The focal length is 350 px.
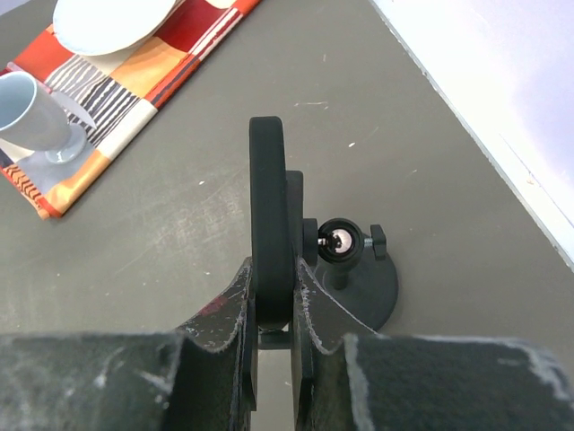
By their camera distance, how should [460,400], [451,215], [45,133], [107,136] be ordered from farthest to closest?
[107,136], [45,133], [451,215], [460,400]

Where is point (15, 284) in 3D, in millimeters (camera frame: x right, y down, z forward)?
(-344, 83, 441)

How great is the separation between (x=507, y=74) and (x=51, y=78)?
63.6 centimetres

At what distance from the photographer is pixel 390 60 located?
1.431 ft

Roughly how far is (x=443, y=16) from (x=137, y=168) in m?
0.42

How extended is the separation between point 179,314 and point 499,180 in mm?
368

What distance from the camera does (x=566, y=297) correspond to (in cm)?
31.6

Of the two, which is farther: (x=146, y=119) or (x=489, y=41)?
(x=146, y=119)

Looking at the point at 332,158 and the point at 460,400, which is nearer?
the point at 460,400

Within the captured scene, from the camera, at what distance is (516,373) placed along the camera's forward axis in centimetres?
3.8

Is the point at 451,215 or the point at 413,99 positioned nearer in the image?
the point at 451,215

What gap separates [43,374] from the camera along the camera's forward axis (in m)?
0.04

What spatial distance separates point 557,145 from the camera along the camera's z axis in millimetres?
349

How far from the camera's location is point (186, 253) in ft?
1.33

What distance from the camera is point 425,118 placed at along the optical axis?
15.79 inches

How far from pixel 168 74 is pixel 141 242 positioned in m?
0.24

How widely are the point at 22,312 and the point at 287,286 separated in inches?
18.14

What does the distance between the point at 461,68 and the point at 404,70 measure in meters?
0.06

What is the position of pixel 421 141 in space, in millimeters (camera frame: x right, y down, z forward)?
(152, -86, 393)

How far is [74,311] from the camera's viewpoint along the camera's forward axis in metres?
0.41

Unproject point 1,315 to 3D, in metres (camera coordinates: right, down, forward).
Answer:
(-0.353, 0.120, 0.430)

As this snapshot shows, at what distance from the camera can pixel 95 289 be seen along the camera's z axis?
415mm

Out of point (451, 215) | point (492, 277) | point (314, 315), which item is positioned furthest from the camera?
point (451, 215)
